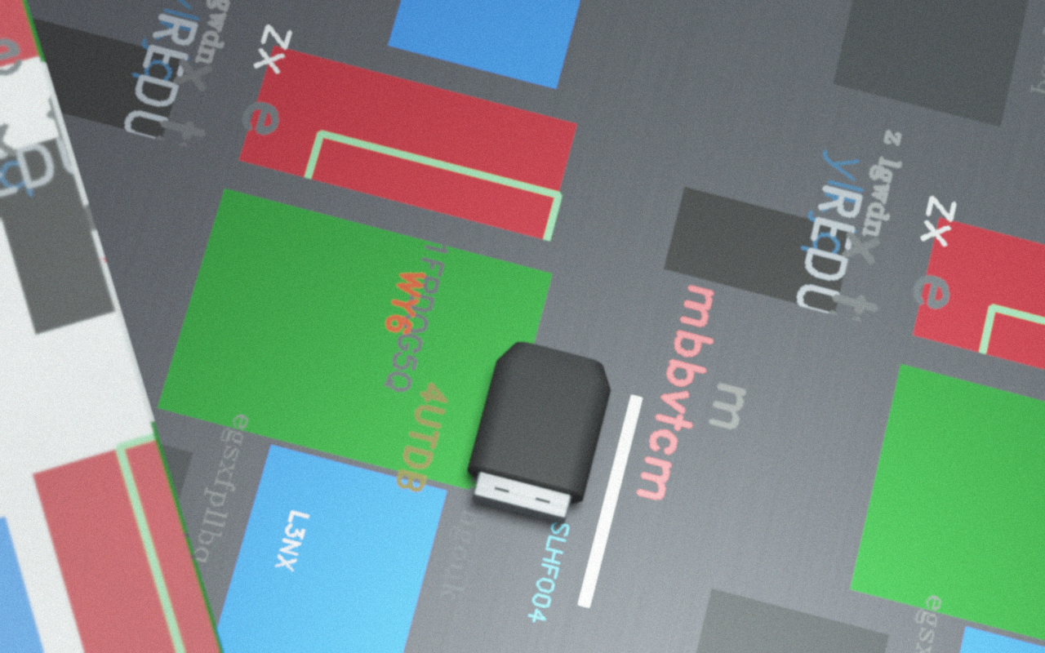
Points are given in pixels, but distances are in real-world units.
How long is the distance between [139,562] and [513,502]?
0.315 metres

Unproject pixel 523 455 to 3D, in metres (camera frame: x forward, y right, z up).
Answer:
(0.773, 0.000, -0.033)

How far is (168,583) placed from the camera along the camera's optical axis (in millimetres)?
462

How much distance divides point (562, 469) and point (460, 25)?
0.438 feet

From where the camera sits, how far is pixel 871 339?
80.2cm

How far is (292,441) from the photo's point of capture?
2.573ft

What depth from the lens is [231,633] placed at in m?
0.768

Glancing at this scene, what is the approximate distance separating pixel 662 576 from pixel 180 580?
0.330 meters

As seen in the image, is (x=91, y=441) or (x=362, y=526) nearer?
(x=91, y=441)

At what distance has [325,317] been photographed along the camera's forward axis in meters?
0.795

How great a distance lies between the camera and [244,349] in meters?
0.791

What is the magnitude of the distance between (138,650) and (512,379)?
32.8cm

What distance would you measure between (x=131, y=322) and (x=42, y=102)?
12.21 inches

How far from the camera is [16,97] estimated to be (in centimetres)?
48.5

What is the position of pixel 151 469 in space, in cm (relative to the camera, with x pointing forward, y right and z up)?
(46.7, -5.8, -2.3)

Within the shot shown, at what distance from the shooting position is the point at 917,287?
80.7cm

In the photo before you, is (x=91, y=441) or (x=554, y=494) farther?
(x=554, y=494)

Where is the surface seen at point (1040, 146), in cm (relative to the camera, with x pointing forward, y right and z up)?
(82.1, 14.3, 5.0)

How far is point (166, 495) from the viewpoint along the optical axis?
0.466 m

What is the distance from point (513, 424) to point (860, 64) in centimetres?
14.6
